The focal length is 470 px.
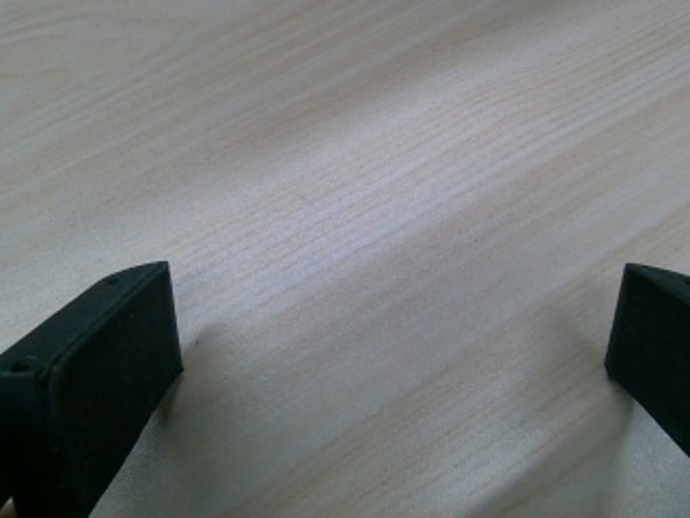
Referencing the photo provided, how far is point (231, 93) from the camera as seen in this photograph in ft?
0.441

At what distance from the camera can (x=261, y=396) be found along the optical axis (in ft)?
0.320

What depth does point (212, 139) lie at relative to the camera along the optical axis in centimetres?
12.7

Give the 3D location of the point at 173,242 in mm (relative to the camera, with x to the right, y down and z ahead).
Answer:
(-42, -4, 114)

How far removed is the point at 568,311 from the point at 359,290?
4.7 cm

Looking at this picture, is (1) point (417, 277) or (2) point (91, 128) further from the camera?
(2) point (91, 128)

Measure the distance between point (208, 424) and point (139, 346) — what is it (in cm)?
2.9

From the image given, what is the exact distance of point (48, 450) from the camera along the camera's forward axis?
5.8 centimetres

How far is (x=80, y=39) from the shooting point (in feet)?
0.475

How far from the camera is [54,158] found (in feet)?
0.410

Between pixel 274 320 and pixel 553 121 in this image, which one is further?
pixel 553 121

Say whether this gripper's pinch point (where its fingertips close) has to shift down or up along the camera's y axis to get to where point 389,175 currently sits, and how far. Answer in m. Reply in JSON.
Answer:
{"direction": "up", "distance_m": 0.029}

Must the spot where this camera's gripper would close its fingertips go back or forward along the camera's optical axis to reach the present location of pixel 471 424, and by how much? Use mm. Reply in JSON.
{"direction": "back", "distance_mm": 19}

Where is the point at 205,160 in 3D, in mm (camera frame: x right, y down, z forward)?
(-37, -26, 124)

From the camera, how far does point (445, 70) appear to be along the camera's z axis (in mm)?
138

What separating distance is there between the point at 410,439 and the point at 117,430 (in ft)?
0.176

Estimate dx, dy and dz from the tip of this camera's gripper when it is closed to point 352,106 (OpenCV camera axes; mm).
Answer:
(-9, -50, 18)

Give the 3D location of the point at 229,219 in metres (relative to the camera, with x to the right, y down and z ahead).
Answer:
(-0.029, -0.010, 0.116)

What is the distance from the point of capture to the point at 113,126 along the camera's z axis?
0.130 m

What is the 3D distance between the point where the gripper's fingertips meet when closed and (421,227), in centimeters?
1.7

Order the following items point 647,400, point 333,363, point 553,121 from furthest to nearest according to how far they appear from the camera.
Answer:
point 553,121, point 333,363, point 647,400

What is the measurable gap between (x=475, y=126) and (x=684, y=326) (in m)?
0.076

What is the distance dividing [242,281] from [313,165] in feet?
0.120

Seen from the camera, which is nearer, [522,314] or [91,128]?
[522,314]

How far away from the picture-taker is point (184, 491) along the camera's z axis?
90 mm

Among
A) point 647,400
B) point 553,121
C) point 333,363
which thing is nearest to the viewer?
point 647,400

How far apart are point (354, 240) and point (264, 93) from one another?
54mm
